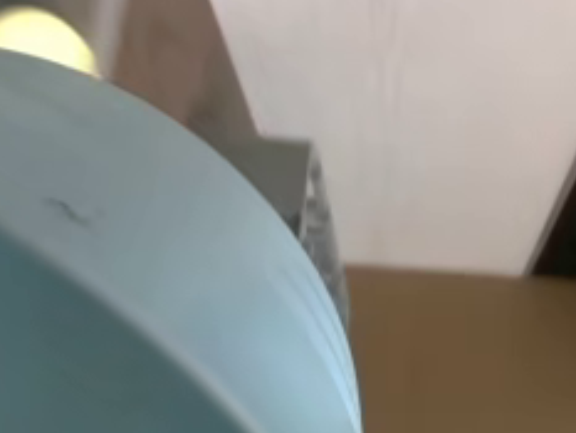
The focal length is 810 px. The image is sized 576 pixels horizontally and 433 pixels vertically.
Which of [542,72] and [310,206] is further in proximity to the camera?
[542,72]

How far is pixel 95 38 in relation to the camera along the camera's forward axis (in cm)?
45.7

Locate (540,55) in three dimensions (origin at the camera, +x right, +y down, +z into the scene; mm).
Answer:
(222, -141, 696)

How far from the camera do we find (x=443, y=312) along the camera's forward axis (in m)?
1.25

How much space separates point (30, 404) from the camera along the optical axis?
13.7cm

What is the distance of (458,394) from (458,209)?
33.9cm

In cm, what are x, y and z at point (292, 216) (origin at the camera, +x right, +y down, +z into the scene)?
(0.5, 0.1, 61.0)

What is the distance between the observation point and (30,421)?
0.452 ft

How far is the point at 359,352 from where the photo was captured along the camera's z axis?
124.2cm

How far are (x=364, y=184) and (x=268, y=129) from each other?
0.16m

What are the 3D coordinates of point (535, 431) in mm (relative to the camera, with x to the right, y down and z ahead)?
(376, 327, 1181)

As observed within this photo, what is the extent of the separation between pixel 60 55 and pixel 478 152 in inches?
23.12

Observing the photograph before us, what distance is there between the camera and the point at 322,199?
2.223 feet

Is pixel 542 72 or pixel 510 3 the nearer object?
pixel 510 3

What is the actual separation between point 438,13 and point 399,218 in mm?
462

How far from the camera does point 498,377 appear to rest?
3.973ft

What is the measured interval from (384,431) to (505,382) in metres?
0.20

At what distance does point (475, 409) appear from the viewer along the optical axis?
3.933 ft

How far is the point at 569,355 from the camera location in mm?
1212
